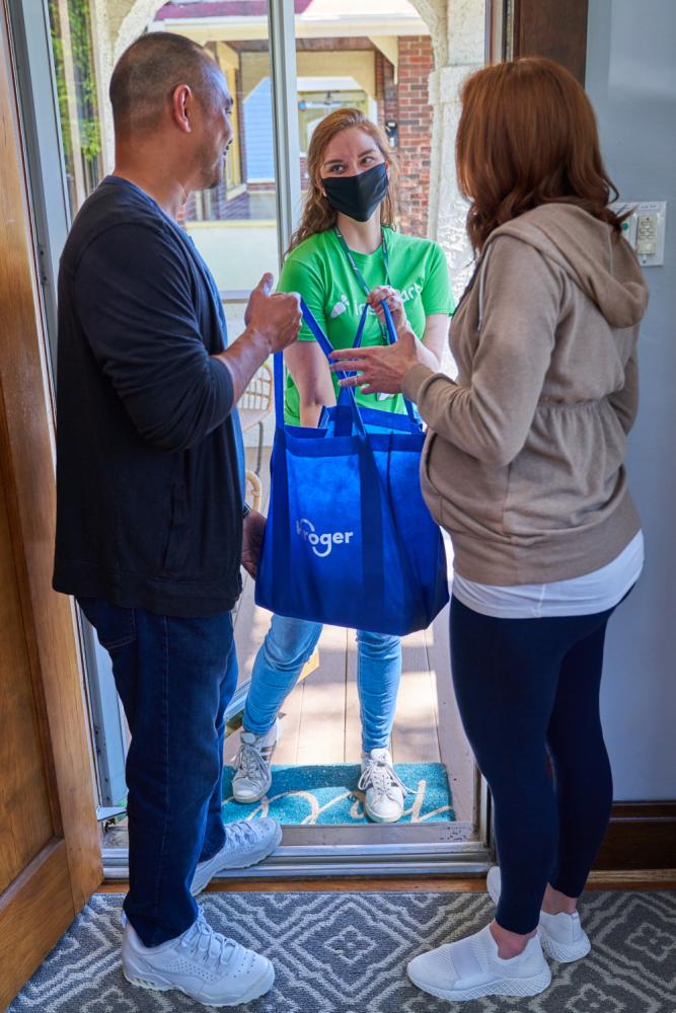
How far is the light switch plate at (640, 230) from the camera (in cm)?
148.2
